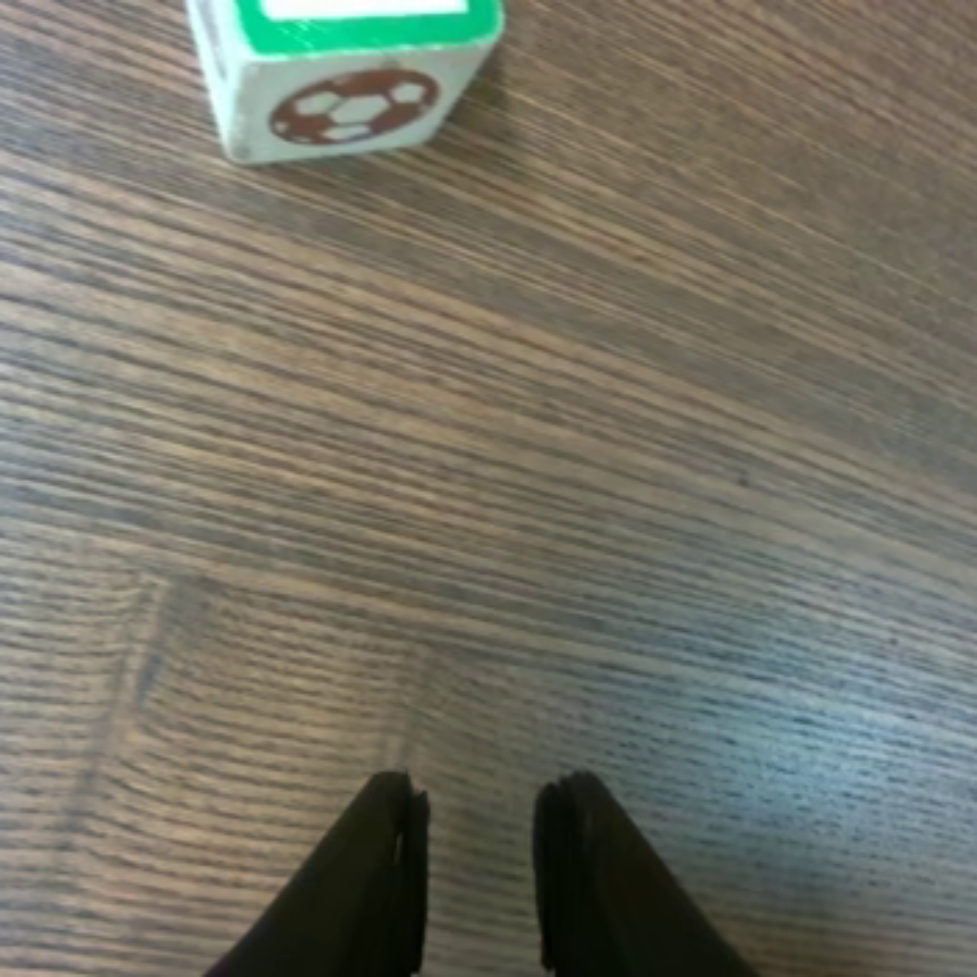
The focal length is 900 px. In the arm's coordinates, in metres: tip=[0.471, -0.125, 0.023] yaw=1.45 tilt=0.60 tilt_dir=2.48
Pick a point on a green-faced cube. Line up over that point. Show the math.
Green-faced cube: pixel (337, 73)
Going straight down, the gripper lands at: (407, 750)
Offset right in the image ≈ -0.016 m
Offset up in the image ≈ 0.083 m
Image right, in the arm's axes = (cos(yaw), sin(yaw)) = (cos(1.45), sin(1.45)) = (0.121, 0.993)
Image up, in the arm's axes = (-sin(yaw), cos(yaw)) = (-0.993, 0.121)
Move = offset right × image right + offset up × image up = -0.016 × (0.121, 0.993) + 0.083 × (-0.993, 0.121) = (-0.084, -0.006) m
New position = tip + move = (0.471, -0.125) + (-0.084, -0.006) = (0.387, -0.131) m
Length of the move = √((-0.084)² + (-0.006)²) = 0.084 m
Lined up before the move (within 0.02 m)? 0.084 ≥ 0.02, so no
